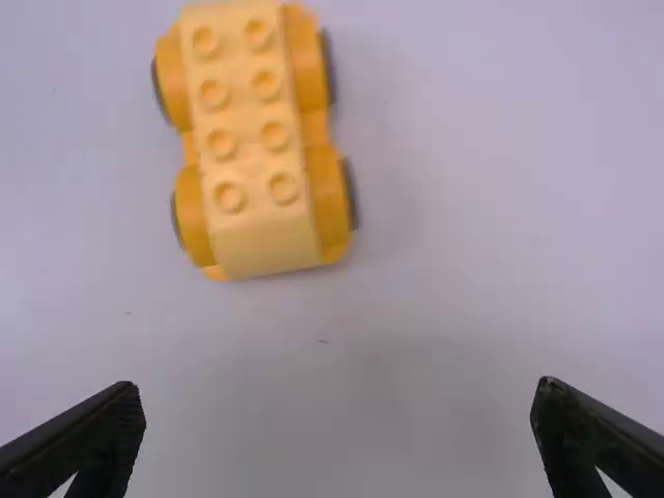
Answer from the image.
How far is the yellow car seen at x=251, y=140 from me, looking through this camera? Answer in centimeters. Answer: Roughly 12.5cm.
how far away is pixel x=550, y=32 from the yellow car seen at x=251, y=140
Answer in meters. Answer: Roughly 0.135m.
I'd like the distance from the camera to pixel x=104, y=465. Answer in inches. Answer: Roughly 3.2in.
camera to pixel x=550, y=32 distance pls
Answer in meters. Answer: Roughly 0.167m.
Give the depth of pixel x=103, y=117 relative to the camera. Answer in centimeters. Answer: Roughly 16.3cm.
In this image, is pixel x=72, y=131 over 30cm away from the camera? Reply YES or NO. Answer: NO.
